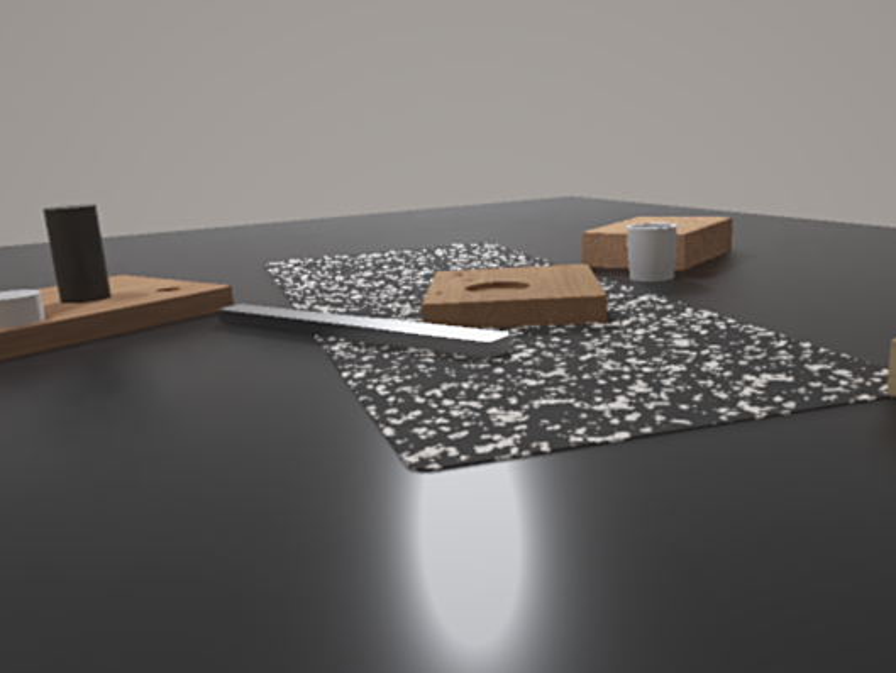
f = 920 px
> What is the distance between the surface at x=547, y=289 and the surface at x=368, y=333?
111 mm
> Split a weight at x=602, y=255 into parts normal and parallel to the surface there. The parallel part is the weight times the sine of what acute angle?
90 degrees
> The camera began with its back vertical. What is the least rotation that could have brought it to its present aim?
12 degrees
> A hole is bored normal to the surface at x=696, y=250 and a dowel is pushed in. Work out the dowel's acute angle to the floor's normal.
90 degrees
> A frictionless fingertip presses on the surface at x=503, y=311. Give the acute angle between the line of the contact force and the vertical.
90 degrees
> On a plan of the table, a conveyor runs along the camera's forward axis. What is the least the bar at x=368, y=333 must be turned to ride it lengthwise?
50 degrees
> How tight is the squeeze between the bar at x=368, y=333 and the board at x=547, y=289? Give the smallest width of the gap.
17 mm
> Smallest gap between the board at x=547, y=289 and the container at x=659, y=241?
39 mm
